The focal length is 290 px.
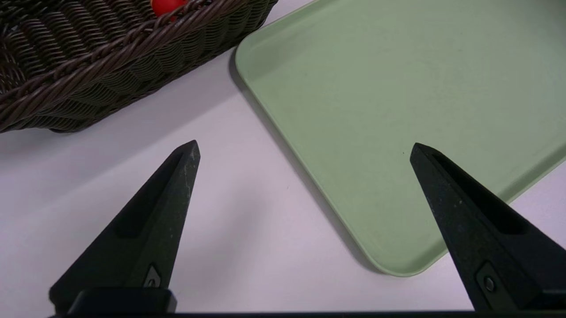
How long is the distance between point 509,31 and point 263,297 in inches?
14.69

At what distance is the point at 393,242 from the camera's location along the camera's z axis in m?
0.24

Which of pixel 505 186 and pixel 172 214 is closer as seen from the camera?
pixel 172 214

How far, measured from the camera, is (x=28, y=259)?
23.7cm

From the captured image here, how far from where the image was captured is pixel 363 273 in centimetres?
23.8

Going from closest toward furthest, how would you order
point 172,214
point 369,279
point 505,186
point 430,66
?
point 172,214 → point 369,279 → point 505,186 → point 430,66

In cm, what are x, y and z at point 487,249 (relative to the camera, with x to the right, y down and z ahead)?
(5.6, 2.4, 7.7)

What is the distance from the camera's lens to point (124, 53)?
178 millimetres

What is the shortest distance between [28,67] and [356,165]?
0.32 meters

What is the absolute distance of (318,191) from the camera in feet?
0.84

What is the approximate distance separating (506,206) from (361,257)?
17.4 centimetres

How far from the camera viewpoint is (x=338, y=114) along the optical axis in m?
0.28

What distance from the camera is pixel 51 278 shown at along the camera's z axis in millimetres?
233

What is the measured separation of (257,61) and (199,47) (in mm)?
62

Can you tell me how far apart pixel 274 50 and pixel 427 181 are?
23.0 centimetres

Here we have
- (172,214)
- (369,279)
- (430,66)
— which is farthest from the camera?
(430,66)

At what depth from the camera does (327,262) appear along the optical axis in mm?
241

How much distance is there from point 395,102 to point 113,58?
0.24 metres

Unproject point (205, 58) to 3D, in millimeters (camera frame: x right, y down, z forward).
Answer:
(-76, -101, 281)

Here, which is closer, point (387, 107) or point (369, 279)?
point (369, 279)

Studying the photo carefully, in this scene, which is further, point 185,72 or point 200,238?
point 185,72

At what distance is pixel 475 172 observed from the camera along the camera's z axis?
0.864 ft

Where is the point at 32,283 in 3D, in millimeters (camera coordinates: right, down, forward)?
(-205, 101, 232)
